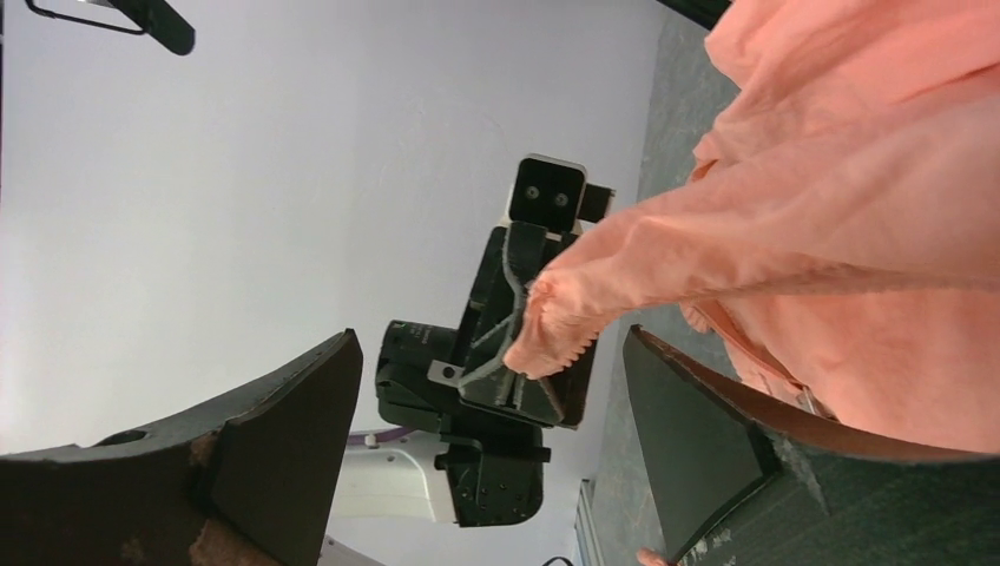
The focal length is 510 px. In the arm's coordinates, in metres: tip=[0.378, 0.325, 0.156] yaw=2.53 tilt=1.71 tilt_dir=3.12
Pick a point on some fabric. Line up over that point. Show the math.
Fabric: pixel (873, 91)
Spot straight below the gripper: (946, 416)
Gap right in the image ≈ 0.103 m, ignoring height (the point only appears left of the landing spot because of the viewpoint)
Gap up in the image ≈ 0.014 m
Image right, in the arm's axes = (cos(yaw), sin(yaw)) = (cos(2.53), sin(2.53)) = (-0.819, 0.574)
Image up, in the arm's axes = (-sin(yaw), cos(yaw)) = (-0.574, -0.819)
Move = gap right × image right + gap up × image up = 0.103 × (-0.819, 0.574) + 0.014 × (-0.574, -0.819) = (-0.092, 0.048) m
Target = tip + move = (0.378, 0.325) + (-0.092, 0.048) = (0.286, 0.373) m
Distance to move = √((-0.092)² + 0.048²) = 0.104 m
Lined up already (within 0.02 m)? 0.104 ≥ 0.02, so no
